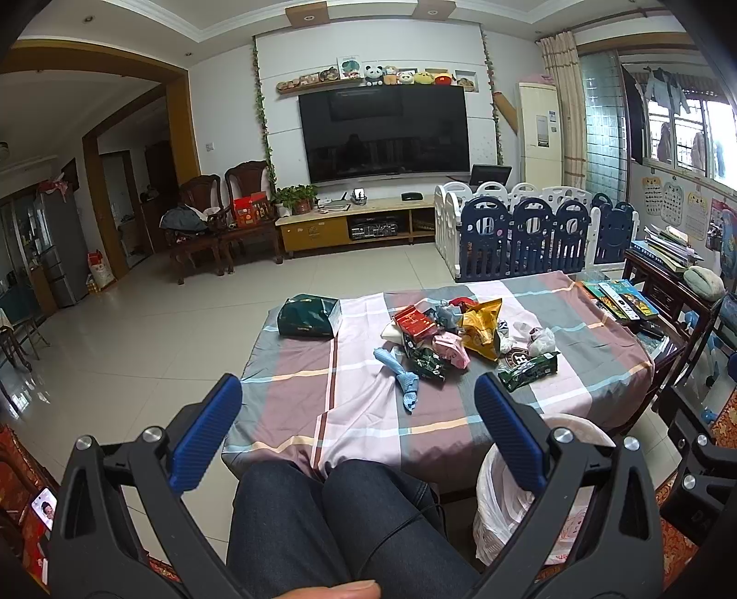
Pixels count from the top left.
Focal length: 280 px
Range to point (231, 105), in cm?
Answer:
232.2 cm
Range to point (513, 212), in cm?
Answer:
160.7 cm
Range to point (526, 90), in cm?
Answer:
183.6 cm
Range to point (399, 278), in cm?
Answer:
206.0 cm
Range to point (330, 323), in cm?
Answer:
70.1 cm
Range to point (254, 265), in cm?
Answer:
269.4 cm
